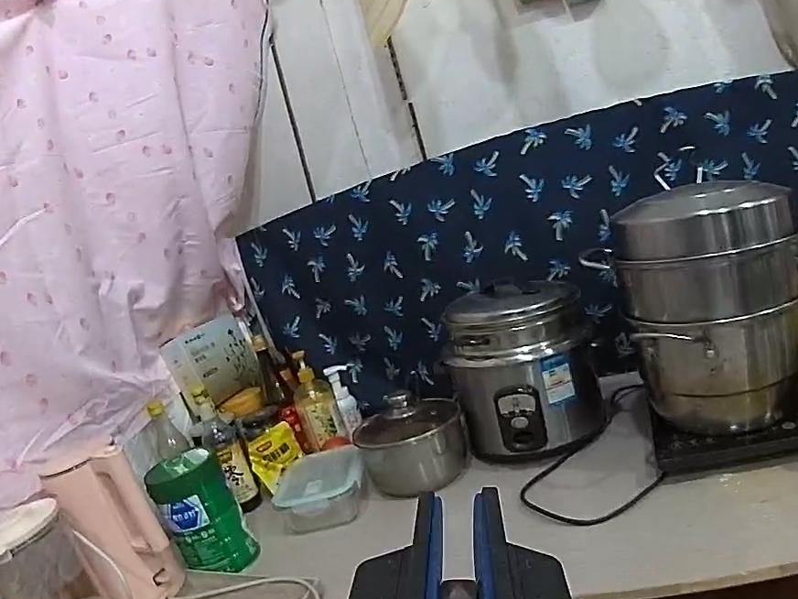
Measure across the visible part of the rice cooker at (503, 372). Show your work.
Physical size ≈ 22.6 cm
Edge pixels: (453, 381), (591, 359)
Size in pixels = √((591 - 453)² + (381 - 359)²) = 140 px
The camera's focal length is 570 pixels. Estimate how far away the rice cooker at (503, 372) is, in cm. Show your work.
Depth = focal length × physical size / size in pixels = 570 × 22.6 / 140 = 92.0 cm
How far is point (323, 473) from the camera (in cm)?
92.3
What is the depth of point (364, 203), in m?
1.125
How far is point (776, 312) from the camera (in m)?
0.649
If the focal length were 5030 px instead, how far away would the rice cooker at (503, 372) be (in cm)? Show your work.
Depth = focal length × physical size / size in pixels = 5030 × 22.6 / 140 = 812.0 cm
